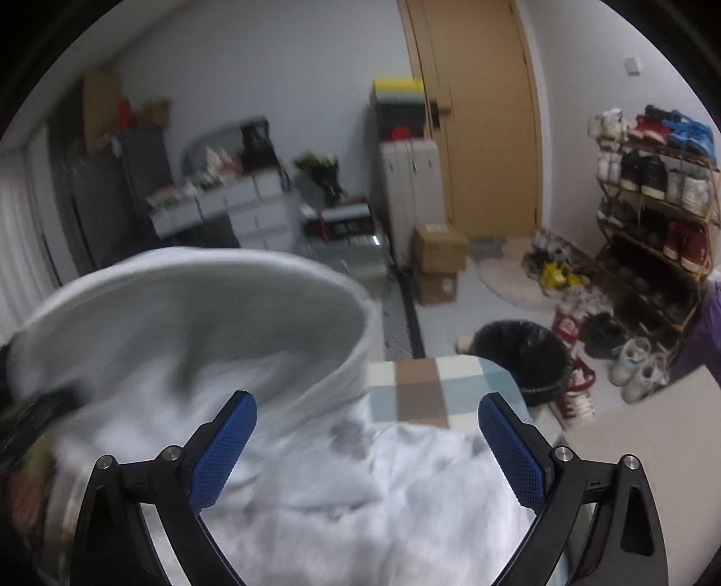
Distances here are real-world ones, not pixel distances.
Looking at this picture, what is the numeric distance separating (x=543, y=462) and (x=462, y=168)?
1.985 metres

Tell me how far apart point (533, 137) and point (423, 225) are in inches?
50.52

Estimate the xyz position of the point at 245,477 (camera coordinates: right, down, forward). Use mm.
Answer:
(-128, 173, 235)

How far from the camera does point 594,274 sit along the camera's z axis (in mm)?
1133

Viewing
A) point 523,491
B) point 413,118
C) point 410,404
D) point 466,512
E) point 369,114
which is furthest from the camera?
point 369,114

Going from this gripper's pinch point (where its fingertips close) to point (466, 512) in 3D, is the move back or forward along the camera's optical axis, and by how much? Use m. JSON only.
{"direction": "forward", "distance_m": 0.067}

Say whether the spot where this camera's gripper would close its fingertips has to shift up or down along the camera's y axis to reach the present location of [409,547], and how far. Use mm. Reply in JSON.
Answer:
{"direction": "down", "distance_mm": 172}

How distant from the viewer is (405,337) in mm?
1087

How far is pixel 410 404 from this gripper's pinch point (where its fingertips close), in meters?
0.217

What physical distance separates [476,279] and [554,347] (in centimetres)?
92.9

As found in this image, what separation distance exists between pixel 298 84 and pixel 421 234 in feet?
4.365

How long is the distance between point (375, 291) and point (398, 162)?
2.093 feet

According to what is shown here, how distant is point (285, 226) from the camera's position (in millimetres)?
1410

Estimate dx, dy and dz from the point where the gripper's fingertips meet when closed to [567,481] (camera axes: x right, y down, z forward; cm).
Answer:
(5.3, 0.9, -7.9)

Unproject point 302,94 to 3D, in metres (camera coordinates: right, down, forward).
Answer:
(-0.415, -1.394, 1.354)

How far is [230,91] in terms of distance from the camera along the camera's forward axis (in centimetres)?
127.4

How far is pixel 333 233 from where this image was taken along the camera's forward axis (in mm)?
1203

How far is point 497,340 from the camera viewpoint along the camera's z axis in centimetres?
66.0

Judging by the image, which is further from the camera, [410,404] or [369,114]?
[369,114]

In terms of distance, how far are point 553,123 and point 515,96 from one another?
13.07 inches

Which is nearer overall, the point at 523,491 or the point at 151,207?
the point at 523,491

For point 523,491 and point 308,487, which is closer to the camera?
point 523,491

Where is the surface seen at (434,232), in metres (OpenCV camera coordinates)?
(0.298, -0.351, 1.179)

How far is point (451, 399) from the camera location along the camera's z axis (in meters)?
0.322

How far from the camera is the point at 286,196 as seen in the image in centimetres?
138.5

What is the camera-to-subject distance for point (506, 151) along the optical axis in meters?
1.558

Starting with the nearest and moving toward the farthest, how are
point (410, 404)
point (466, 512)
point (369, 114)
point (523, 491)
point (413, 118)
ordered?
point (523, 491) < point (466, 512) < point (410, 404) < point (413, 118) < point (369, 114)
